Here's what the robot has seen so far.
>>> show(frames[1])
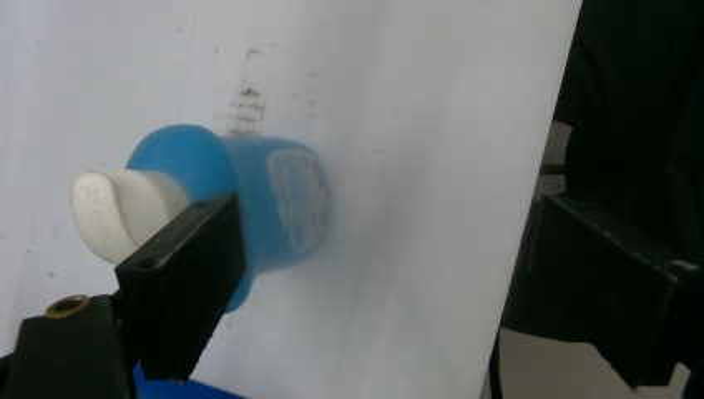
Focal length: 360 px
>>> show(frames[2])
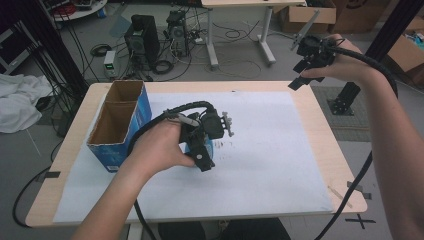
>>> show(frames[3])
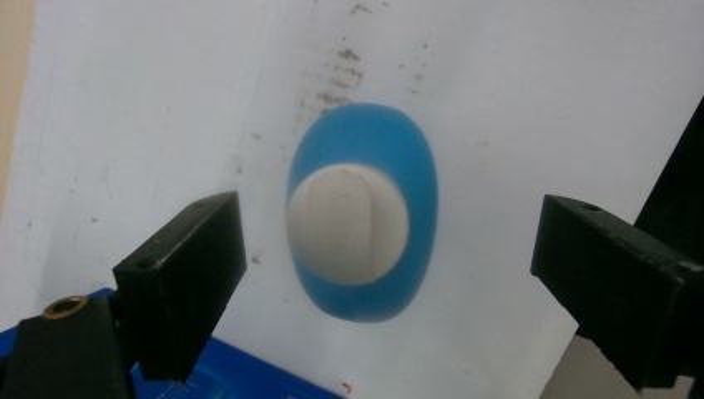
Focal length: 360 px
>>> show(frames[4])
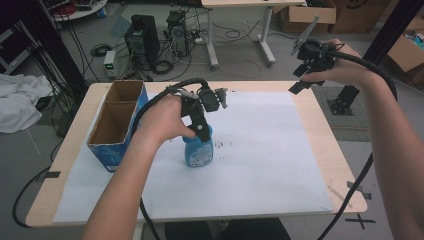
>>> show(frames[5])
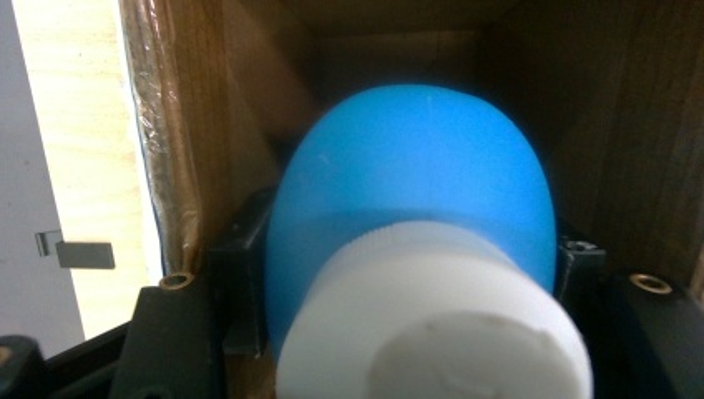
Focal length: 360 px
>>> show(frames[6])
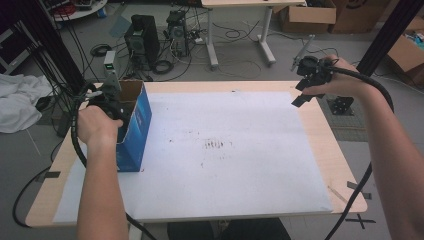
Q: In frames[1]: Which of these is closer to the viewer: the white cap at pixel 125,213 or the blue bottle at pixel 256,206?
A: Pretty sure it's the white cap.
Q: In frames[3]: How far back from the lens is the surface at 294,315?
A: That's 30.7 cm.
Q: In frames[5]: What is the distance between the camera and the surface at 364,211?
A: Roughly 7.1 cm.
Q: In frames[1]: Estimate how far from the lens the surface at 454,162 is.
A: It's about 28.1 cm away.
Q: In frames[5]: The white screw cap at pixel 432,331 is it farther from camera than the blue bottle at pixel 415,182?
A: no
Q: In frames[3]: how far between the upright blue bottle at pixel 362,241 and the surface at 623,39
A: I'd say 26.6 cm.
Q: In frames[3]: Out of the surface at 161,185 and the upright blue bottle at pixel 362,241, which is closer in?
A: It's the upright blue bottle at pixel 362,241.
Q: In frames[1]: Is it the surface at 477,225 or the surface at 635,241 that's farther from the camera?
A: It's the surface at 477,225.
